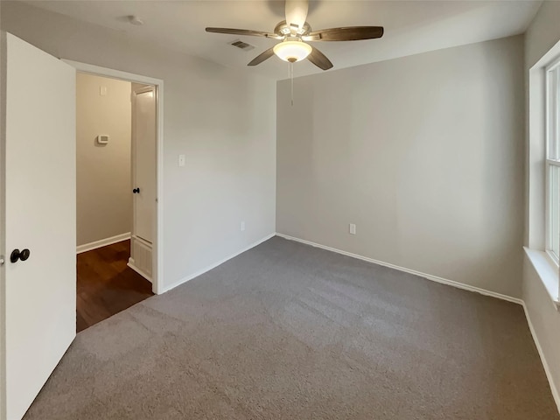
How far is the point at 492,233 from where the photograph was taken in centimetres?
277

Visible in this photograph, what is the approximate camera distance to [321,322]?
2.39m

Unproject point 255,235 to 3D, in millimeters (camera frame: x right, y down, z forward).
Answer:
(-360, 386, 4234)

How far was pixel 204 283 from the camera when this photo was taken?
306cm

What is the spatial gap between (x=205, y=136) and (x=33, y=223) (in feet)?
6.30

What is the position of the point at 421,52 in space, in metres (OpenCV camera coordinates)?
(1.48, -1.65, 2.97)

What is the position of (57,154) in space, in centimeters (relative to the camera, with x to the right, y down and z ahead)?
(-139, -35, 177)

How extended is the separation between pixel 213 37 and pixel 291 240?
287 cm

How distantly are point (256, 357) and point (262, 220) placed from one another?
253cm

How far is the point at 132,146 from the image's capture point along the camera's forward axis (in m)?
3.32

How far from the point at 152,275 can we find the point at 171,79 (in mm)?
1985

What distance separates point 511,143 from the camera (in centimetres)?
259

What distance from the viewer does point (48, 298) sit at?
1759mm

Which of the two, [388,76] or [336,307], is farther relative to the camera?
[388,76]

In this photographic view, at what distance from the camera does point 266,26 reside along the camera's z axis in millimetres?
2285

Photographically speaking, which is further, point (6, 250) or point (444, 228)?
point (444, 228)

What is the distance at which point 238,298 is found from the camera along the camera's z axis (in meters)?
2.76

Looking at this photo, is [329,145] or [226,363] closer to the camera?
[226,363]

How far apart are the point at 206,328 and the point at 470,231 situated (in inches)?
107

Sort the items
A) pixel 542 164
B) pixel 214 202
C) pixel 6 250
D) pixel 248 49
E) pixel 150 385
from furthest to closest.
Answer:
pixel 214 202 → pixel 248 49 → pixel 542 164 → pixel 150 385 → pixel 6 250

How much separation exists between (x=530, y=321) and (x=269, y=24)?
3.19 meters

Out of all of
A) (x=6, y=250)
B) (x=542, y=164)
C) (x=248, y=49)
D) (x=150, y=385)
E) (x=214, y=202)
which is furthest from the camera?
(x=214, y=202)

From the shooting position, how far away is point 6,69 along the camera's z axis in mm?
1347
